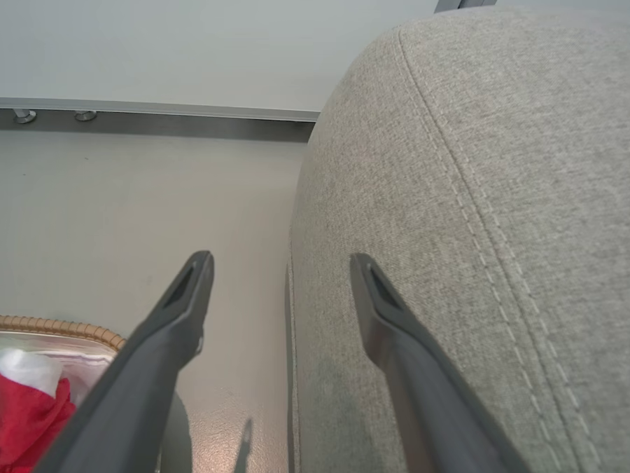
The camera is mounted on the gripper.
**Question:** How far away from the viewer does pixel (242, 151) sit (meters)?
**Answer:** Close to 0.594 meters.

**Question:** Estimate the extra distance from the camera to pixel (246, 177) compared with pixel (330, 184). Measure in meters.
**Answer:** Pixel (246, 177) is farther by 0.346 meters.

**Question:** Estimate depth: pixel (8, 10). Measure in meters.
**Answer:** It's roughly 0.378 meters from the lens.

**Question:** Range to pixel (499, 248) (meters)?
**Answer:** Maybe 0.124 meters.

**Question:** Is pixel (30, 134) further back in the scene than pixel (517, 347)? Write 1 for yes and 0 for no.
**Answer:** 1

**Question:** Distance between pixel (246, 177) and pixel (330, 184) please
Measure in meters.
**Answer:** It comes to 0.373 meters.

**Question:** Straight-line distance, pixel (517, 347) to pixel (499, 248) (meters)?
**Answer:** Best guess: 0.033 meters.

